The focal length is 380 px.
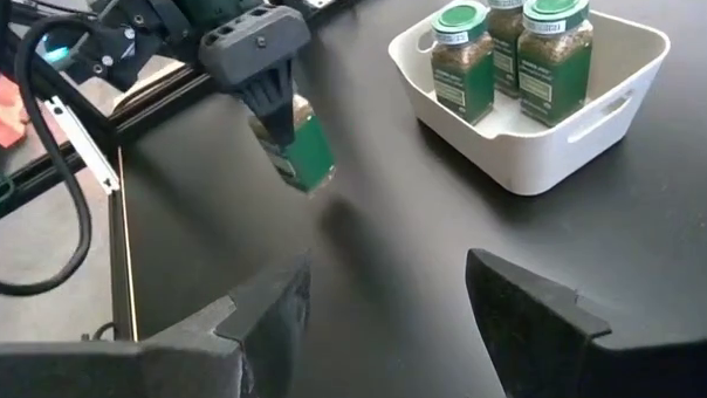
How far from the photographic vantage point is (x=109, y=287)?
443 mm

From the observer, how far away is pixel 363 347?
0.296m

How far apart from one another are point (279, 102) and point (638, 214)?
0.913 ft

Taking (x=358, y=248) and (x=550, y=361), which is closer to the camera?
(x=550, y=361)

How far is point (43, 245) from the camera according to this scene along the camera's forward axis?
0.549m

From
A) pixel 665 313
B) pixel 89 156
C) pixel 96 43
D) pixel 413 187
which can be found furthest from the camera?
pixel 89 156

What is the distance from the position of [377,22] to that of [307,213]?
36.0cm

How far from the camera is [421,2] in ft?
1.912

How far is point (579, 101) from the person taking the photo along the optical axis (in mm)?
340

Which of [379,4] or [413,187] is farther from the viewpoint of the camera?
[379,4]

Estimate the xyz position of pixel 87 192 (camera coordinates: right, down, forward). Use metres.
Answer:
(-0.420, -0.010, 0.593)

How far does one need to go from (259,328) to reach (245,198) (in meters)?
0.400

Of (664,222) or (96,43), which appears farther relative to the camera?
(664,222)

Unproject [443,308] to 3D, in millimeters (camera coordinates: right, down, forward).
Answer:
(69, 85, 293)

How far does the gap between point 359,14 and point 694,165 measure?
19.95 inches

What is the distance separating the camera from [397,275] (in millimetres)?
323

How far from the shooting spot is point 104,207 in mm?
550

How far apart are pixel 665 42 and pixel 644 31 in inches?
0.78

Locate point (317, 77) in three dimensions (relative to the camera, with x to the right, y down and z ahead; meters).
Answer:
(-0.053, -0.178, 0.557)

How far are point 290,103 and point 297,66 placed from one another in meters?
0.367

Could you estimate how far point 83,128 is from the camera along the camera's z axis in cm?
59.8

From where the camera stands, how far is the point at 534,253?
0.967 ft

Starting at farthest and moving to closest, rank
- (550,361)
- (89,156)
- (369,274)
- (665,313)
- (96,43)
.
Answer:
(89,156) → (369,274) → (665,313) → (96,43) → (550,361)
